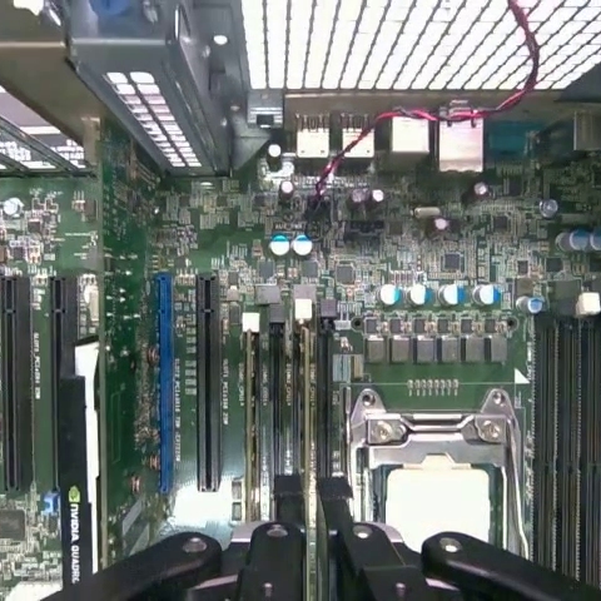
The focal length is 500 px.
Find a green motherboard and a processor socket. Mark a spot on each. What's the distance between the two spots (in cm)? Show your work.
Green motherboard: pixel (430, 238), depth ≈ 21.2 cm
Processor socket: pixel (430, 495), depth ≈ 20.6 cm
Gap across the image ≈ 10.8 cm
Depth gap = 21.2 − 20.6 = 0.6 cm
Distance = √(gap across the image² + depth gap²) = √(10.8² + 0.6²) = 10.8 cm
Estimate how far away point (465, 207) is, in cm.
21.2
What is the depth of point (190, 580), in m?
0.093
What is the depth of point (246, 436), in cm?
20.6
